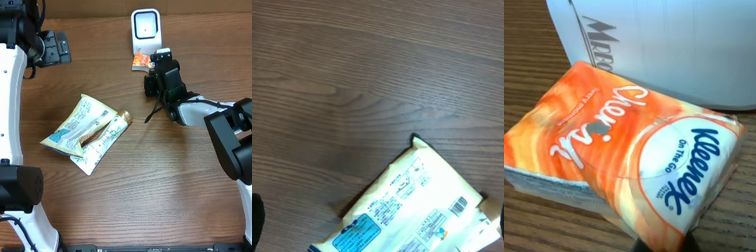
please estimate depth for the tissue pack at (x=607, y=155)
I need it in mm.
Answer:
85 millimetres
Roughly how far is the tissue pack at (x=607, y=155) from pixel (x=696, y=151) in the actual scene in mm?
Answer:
26 millimetres
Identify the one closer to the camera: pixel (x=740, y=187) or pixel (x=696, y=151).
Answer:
Pixel (x=696, y=151)
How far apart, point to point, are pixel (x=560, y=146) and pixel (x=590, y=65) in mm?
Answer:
39 millimetres
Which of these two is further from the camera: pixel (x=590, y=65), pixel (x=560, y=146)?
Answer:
Pixel (x=590, y=65)
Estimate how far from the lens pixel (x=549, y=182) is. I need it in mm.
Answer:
93 millimetres
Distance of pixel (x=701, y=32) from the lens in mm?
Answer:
97 millimetres
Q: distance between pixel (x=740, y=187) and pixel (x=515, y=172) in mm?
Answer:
78 millimetres
